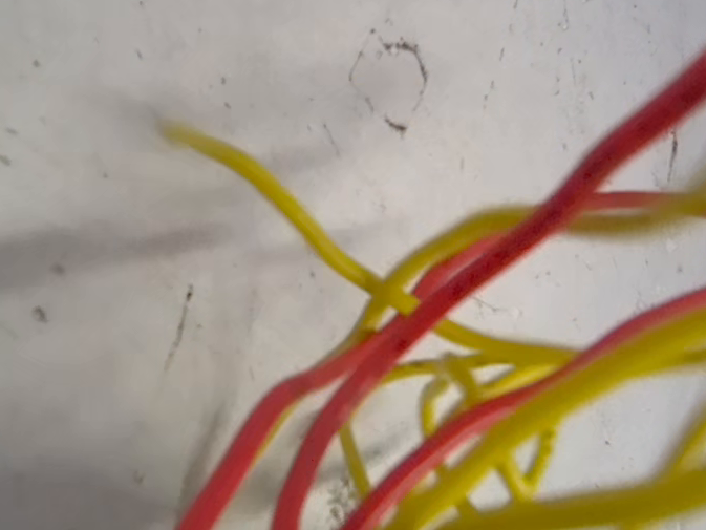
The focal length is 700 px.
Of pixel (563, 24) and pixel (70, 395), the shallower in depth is pixel (70, 395).
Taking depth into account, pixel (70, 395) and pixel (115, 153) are 3.4 centimetres apart.
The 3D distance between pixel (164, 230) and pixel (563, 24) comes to 14.7 centimetres.
